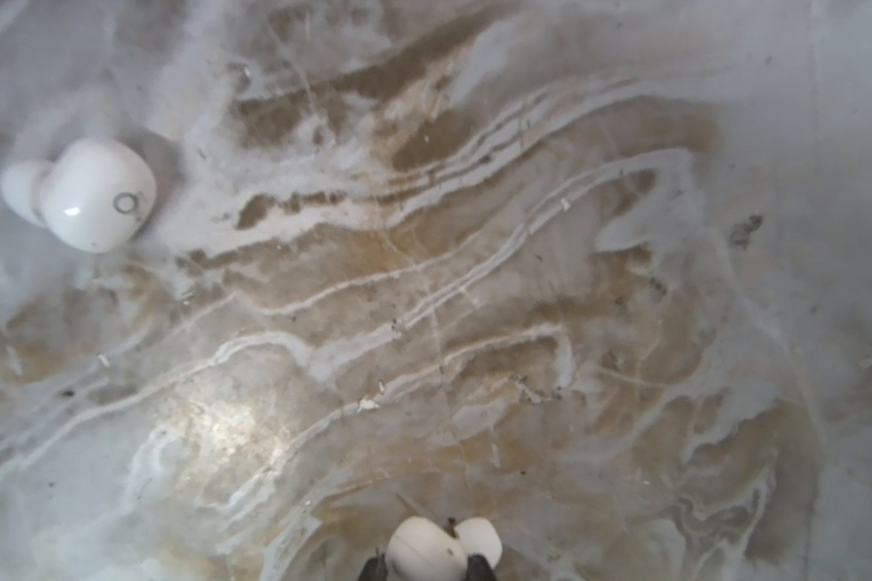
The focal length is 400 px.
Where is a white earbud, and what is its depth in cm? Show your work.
Pixel: (90, 196)
Edge pixels: (53, 232), (107, 139)
Apparent size = sqrt((107 - 53)^2 + (232 - 139)^2) = 108 px
True size: about 2.0 cm
Distance = focal length * true size / apparent size = 400 * 2.0 / 108 = 7.4 cm
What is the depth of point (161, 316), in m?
0.093
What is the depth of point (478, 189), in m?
0.095
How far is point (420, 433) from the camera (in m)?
0.102
